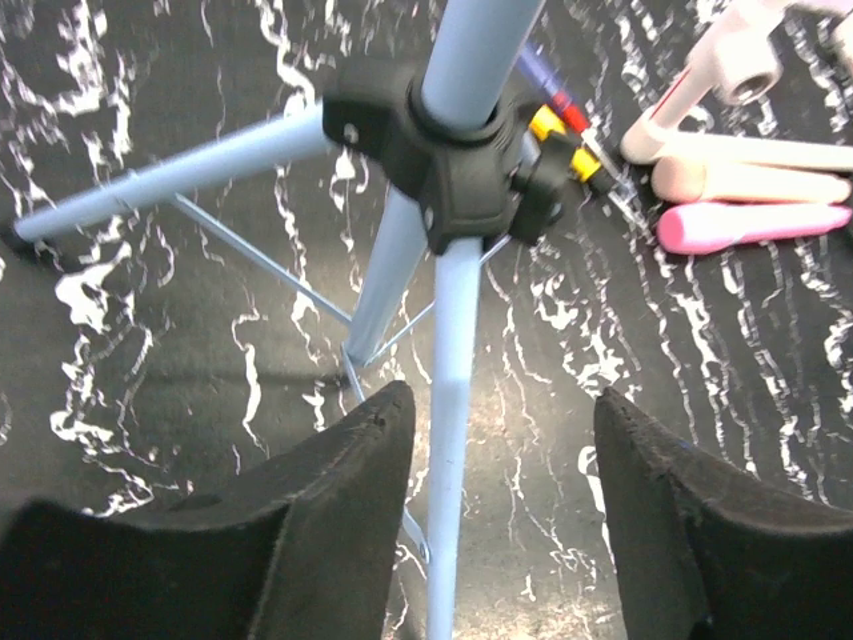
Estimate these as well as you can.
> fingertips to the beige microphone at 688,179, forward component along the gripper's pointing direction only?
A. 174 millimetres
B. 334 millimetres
B
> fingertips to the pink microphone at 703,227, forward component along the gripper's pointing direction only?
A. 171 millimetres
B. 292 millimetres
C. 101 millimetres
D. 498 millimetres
B
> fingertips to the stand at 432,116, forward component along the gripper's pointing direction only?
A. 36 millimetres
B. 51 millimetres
B
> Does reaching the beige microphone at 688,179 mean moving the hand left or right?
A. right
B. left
A
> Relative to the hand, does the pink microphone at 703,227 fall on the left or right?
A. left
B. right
B
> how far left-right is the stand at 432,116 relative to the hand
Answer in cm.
1.7 centimetres left
